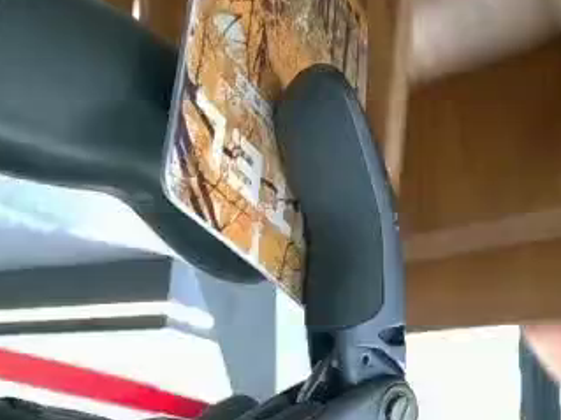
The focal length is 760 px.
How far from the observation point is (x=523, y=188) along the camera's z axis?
0.218 meters

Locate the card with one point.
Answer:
[264,74]

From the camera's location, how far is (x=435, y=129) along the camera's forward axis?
241 mm

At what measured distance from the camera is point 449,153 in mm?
235

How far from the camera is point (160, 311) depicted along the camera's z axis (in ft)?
10.858
